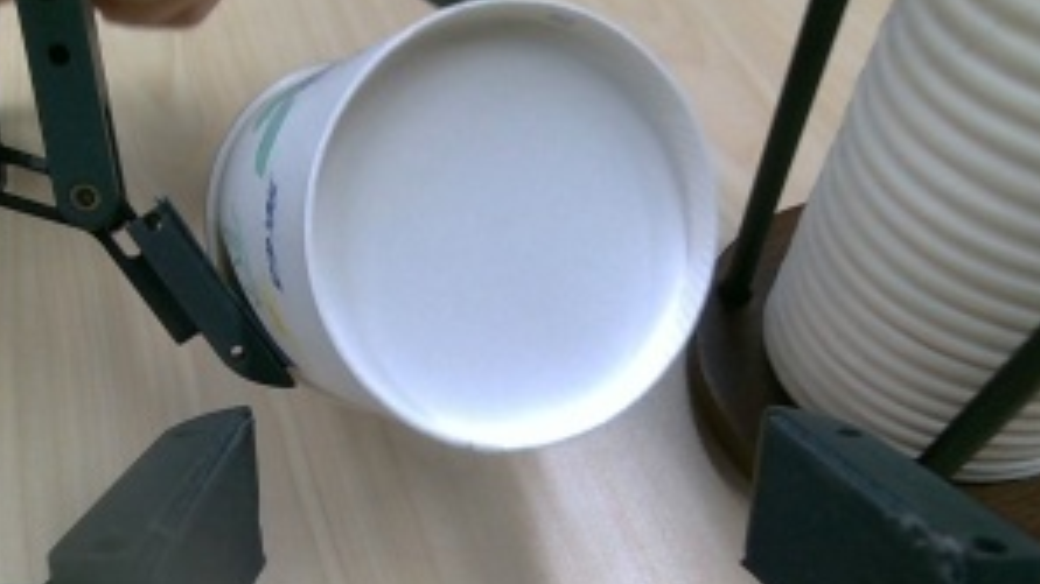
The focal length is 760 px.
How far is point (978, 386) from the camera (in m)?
0.134
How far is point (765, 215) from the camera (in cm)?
16.9
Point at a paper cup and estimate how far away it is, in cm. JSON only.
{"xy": [460, 225], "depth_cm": 9.1}
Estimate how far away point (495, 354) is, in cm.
9.5
